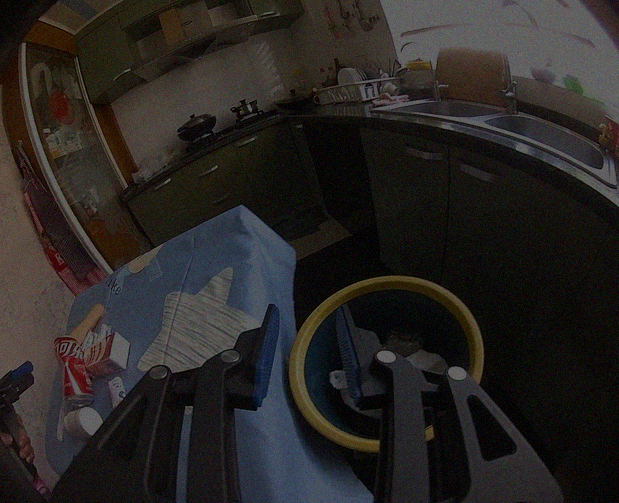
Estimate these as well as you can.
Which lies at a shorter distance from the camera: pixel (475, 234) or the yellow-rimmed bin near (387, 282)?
The yellow-rimmed bin near (387, 282)
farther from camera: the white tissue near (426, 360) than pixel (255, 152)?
No
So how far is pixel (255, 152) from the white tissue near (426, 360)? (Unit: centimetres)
154.7 centimeters
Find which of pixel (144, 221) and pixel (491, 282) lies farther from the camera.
Pixel (144, 221)
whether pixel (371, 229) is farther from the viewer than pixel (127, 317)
Yes
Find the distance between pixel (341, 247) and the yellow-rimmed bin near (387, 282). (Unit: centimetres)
110.8 centimeters
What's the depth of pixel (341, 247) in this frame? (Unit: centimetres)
141.9 centimeters
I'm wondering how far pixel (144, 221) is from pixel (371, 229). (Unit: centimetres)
150.7 centimeters
